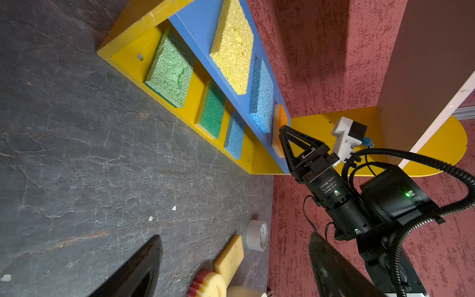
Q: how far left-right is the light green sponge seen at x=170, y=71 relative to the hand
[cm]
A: 11.0 centimetres left.
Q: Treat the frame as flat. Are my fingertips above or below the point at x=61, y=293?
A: Above.
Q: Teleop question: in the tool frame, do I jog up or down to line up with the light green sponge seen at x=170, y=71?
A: Up.
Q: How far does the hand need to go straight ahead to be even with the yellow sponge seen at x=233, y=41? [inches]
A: 8.1 inches.
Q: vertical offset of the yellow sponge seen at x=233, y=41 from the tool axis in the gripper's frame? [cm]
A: 10.6 centimetres up.
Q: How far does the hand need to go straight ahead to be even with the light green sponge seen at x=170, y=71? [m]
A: 0.258 metres.
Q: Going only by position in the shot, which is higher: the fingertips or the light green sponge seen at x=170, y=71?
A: The light green sponge seen at x=170, y=71.
